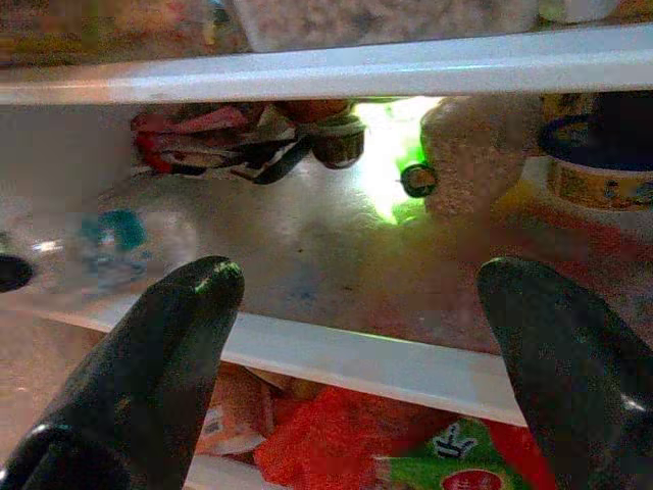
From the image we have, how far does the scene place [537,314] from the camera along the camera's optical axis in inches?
3.04

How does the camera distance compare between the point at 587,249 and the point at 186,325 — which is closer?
the point at 186,325

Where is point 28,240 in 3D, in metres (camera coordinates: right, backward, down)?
(-0.262, -0.360, 0.003)

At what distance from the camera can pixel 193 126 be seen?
0.433 metres

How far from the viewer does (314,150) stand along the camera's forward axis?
1.482 ft

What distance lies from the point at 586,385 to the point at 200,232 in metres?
0.343

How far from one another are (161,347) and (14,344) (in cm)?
35.4

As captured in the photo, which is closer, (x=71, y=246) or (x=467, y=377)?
(x=467, y=377)

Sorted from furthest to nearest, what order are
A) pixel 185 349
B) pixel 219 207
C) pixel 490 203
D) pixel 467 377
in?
pixel 219 207 > pixel 490 203 > pixel 467 377 > pixel 185 349

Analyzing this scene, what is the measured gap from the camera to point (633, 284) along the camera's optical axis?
252mm

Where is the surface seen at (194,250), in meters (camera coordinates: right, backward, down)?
(-0.112, -0.346, 0.012)

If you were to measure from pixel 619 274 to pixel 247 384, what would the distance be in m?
0.314

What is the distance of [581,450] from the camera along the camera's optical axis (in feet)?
0.214

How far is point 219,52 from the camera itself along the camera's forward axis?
157 millimetres

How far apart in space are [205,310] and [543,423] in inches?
2.58

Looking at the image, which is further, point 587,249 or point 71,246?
point 71,246

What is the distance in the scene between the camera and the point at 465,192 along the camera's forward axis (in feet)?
1.085

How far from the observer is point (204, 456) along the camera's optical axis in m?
0.406

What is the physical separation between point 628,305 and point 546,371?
0.209 metres

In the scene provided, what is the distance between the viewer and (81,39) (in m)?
0.173

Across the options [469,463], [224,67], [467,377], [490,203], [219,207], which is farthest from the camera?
[219,207]

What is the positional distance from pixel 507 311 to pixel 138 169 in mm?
471

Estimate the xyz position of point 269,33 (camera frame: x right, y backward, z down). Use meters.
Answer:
(-0.019, -0.135, -0.066)
